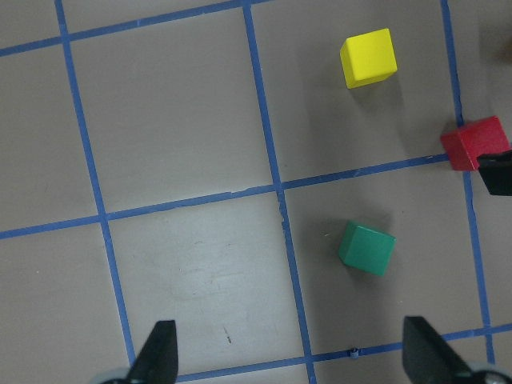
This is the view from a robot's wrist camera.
Question: Say how the jaws should travel, in their own frame, to arrive at the red block.
Answer: 240 mm right, then 92 mm up, then 274 mm forward.

